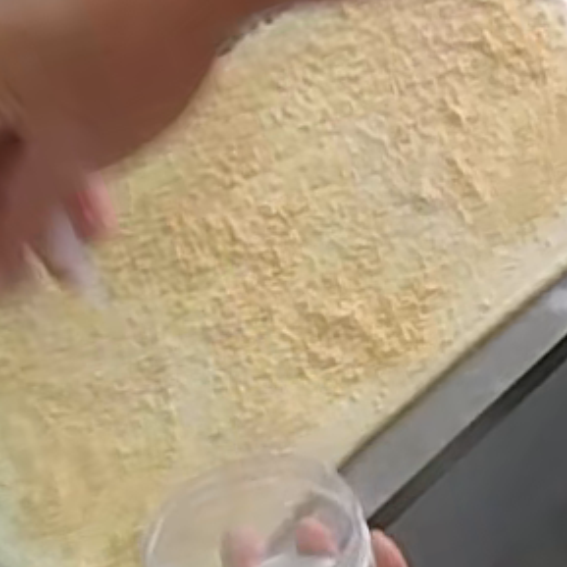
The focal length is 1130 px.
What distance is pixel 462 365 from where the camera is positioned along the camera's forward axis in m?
0.608

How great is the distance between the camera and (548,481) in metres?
1.309

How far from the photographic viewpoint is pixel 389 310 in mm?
622

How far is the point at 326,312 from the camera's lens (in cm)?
62.3

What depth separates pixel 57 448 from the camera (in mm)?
596

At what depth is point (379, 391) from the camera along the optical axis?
60.1 cm

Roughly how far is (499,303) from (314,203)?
12.0 centimetres

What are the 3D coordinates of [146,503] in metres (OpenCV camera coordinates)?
(-0.070, 0.113, 0.576)

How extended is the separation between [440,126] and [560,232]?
9.7 cm

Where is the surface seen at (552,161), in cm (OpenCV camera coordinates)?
(15.6, -7.0, 65.5)

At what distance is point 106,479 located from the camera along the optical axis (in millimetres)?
585

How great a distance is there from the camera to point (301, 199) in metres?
0.655

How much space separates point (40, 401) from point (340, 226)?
7.54 inches

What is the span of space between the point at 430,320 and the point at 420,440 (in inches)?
2.70

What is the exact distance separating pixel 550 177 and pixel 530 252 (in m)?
0.050

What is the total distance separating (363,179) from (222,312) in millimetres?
115

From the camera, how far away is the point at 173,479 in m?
0.579

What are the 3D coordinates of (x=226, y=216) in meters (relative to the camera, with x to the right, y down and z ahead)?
(-0.032, -0.037, 0.656)
